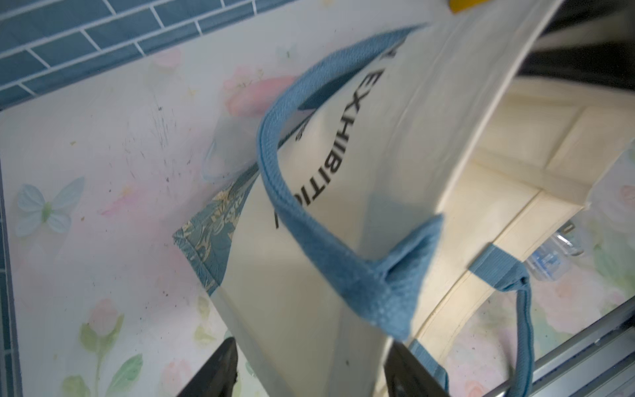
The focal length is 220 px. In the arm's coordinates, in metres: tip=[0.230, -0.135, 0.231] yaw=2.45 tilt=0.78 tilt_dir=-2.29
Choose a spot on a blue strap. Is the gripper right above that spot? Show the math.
Blue strap: pixel (499, 269)
Going straight down, the gripper lands at: (308, 302)
Gap right in the picture ≈ 0.220 m
Gap up in the picture ≈ 0.035 m
Picture right, in the arm's axes = (cos(yaw), sin(yaw)) = (cos(2.45), sin(2.45)) = (-0.770, 0.638)
Picture up, in the arm's axes = (-sin(yaw), cos(yaw)) = (-0.638, -0.770)
Move = gap right × picture right + gap up × picture up = 0.220 × (-0.770, 0.638) + 0.035 × (-0.638, -0.770) = (-0.192, 0.113) m
Goal = tip + move = (0.230, -0.135) + (-0.192, 0.113) = (0.038, -0.022) m
Distance to move = √((-0.192)² + 0.113²) = 0.223 m
Lined up (within 0.02 m)? 0.223 ≥ 0.02, so no
